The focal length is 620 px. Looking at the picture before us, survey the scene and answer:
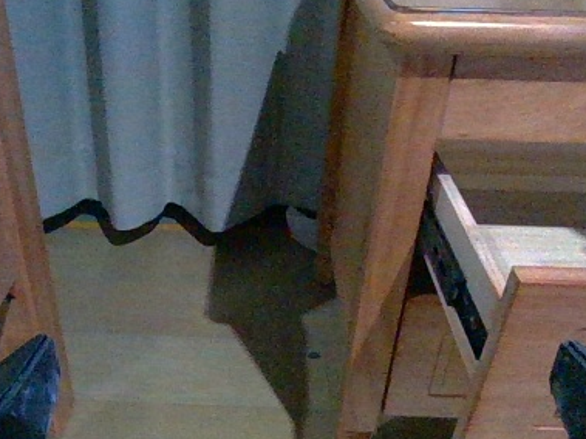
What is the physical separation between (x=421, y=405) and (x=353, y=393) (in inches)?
2.83

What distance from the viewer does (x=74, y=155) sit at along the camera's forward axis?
97.7 centimetres

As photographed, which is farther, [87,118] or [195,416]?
[87,118]

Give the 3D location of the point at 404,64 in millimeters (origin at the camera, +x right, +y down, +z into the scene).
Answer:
(73, -103, 418)

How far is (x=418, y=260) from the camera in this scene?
514 millimetres

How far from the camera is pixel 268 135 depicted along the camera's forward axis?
95.9cm

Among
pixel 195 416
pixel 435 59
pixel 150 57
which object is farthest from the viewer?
pixel 150 57

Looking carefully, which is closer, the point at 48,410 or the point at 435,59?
the point at 48,410

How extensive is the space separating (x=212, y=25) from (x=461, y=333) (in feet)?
1.94

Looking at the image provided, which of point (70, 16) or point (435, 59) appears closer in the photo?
point (435, 59)

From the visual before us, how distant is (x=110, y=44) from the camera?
838 mm

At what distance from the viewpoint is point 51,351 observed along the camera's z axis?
0.10 metres

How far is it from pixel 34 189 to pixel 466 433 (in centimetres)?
43.5

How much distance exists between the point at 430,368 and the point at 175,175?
1.951 ft

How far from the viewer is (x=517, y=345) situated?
0.32 m

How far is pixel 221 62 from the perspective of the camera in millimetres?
863

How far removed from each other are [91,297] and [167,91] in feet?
1.08

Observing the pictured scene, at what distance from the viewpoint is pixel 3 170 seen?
499 millimetres

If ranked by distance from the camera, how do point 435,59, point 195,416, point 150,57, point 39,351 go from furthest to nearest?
point 150,57 → point 195,416 → point 435,59 → point 39,351

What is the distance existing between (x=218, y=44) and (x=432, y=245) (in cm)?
50.6

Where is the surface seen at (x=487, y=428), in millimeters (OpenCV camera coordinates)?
(110, 119, 354)

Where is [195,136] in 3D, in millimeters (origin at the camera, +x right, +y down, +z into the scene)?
(-155, -131, 971)

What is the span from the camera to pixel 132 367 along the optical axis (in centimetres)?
77.2
